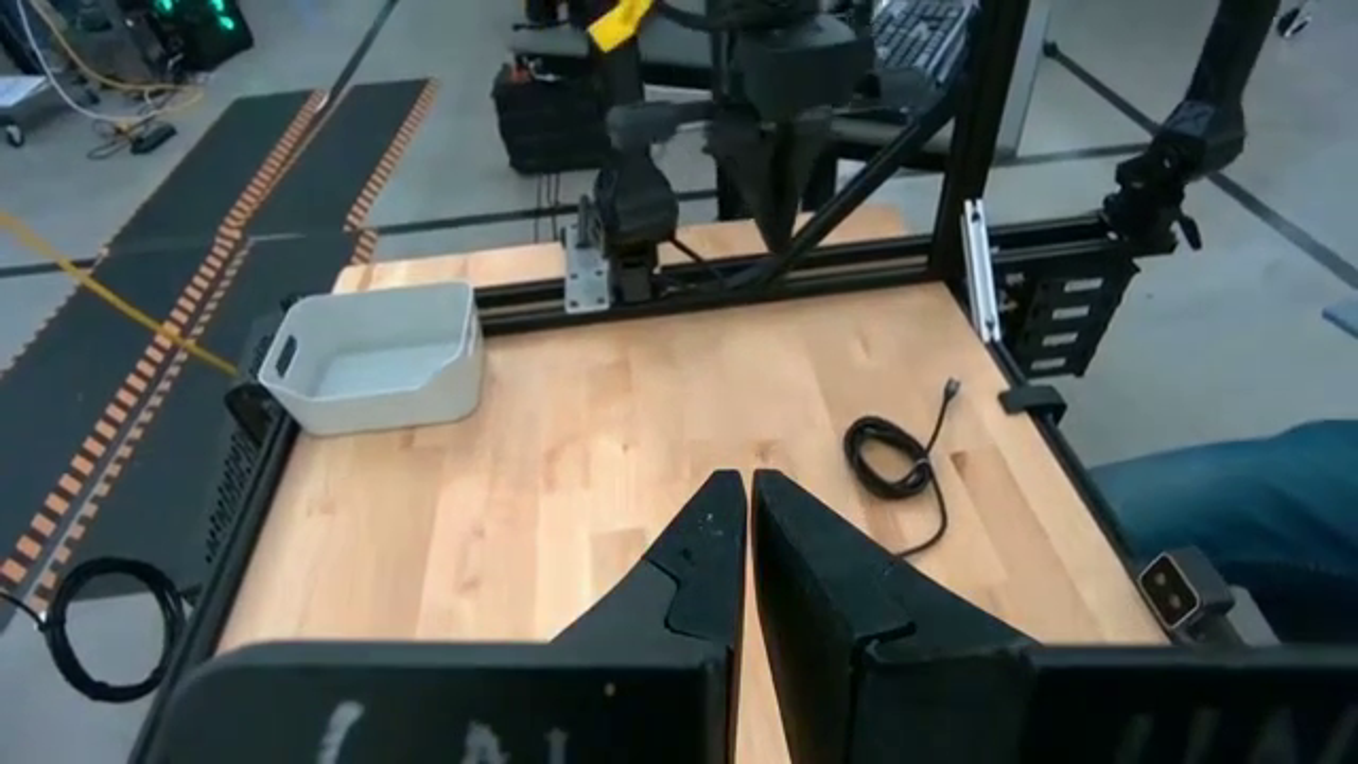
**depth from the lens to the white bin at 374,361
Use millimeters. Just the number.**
747

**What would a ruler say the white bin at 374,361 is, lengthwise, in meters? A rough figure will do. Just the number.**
0.21

